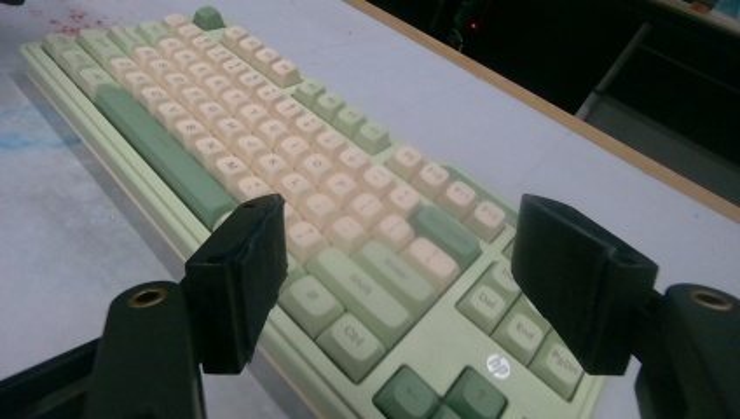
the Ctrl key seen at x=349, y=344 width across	2.1 cm
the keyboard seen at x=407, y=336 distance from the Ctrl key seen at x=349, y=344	2.7 cm
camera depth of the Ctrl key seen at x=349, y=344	14.3 cm
